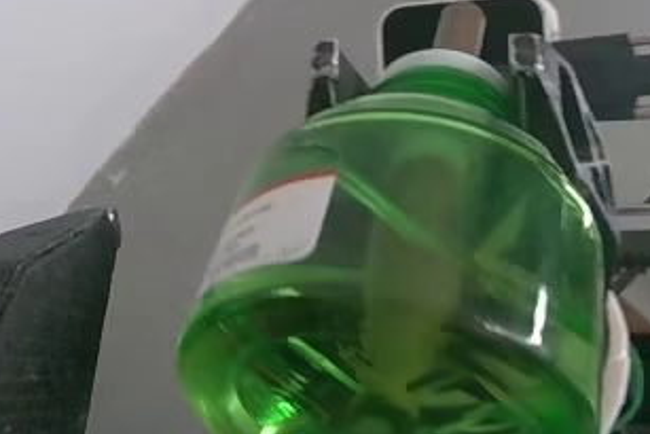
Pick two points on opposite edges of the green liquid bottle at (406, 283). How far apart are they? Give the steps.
Actual size ≈ 4.5 cm
Endpoints: (209, 270), (602, 296)
Apparent size = √((602 - 209)² + (296 - 270)²) = 394 px
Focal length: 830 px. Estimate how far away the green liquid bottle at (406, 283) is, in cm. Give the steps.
Depth = focal length × actual size / apparent size = 830 × 4.5 / 394 = 9.5 cm
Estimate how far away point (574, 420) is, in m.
0.091
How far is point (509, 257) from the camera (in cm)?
9.0
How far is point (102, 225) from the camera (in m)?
0.099
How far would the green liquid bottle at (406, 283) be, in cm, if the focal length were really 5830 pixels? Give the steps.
Depth = focal length × actual size / apparent size = 5830 × 4.5 / 394 = 66.6 cm
